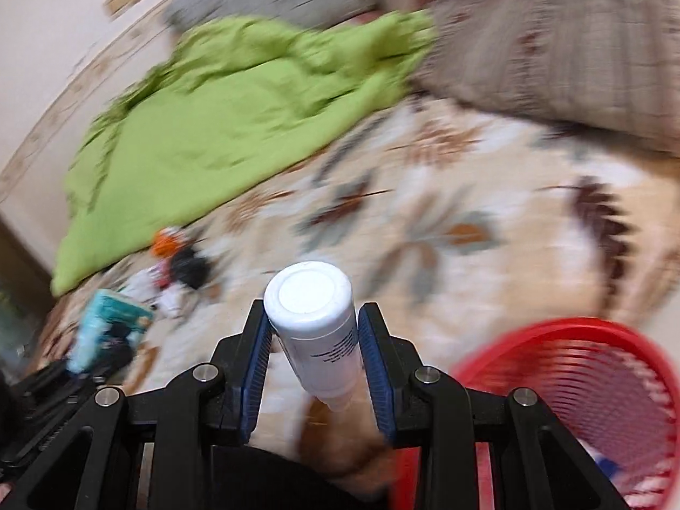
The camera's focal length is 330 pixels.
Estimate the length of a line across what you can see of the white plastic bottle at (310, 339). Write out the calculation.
True span ≈ 3.0 cm
Endpoints: (283, 351), (356, 319)
Apparent span = sqrt((356 - 283)^2 + (351 - 319)^2) = 80 px
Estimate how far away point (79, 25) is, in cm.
80.2
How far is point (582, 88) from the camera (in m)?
0.262
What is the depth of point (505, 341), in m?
0.202
